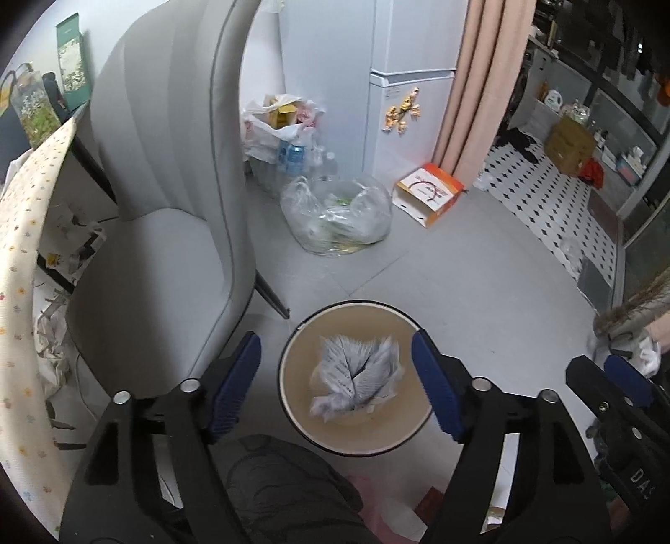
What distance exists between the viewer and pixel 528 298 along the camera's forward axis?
2.790 ft

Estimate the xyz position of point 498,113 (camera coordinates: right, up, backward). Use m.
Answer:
(0.637, 0.601, -0.714)

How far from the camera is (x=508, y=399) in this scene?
0.068 metres

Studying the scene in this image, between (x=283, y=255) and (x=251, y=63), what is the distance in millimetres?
803

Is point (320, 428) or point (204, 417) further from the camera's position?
point (320, 428)

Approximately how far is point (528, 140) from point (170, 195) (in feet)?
8.262

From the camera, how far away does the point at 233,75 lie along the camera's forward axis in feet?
0.589

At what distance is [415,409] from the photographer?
37.2 cm

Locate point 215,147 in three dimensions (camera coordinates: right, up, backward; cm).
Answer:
(-12.0, 12.1, -21.8)

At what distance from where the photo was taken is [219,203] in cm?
27.1

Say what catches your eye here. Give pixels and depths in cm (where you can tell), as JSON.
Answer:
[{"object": "grey chair", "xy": [168, 209], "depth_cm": 48.7}, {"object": "fridge", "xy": [411, 84], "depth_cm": 63.1}, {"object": "cloth-covered table", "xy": [25, 251]}, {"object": "orange-white box", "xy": [431, 193], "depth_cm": 97.8}, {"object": "round cream bin", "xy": [293, 402], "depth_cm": 34.5}, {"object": "crumpled printed paper", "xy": [356, 377]}]

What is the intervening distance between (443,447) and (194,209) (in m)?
0.934

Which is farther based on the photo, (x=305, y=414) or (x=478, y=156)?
(x=478, y=156)

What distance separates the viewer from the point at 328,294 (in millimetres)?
863

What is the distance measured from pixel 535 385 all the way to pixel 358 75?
1.225 meters

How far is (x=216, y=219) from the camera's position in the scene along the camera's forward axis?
293 millimetres

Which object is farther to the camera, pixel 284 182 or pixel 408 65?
pixel 284 182

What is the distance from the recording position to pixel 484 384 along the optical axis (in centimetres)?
7.3
